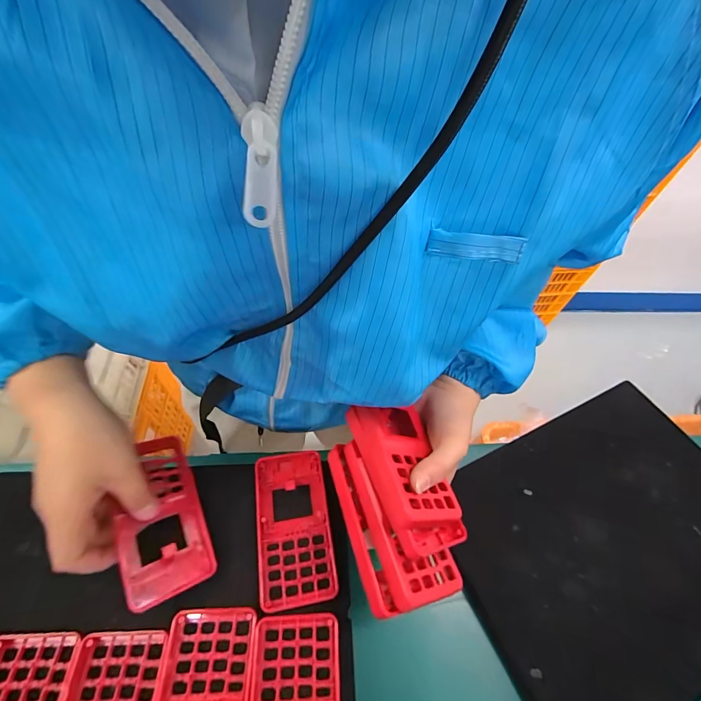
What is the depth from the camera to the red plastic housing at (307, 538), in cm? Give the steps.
Opposite edges: (282, 454), (301, 607)
True size across the line of sight: about 13.9 cm
Apparent size = sqrt((301 - 282)^2 + (607 - 454)^2) = 154 px
Focal length: about 360 px
Distance from the camera = focal length * true size / apparent size = 360 * 13.9 / 154 = 32.5 cm
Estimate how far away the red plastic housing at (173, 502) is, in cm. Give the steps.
Opposite edges: (138, 443), (176, 595)
True size across the line of sight: about 13.1 cm
Apparent size = sqrt((176 - 138)^2 + (595 - 443)^2) = 157 px
Distance from the camera = focal length * true size / apparent size = 360 * 13.1 / 157 = 30.0 cm
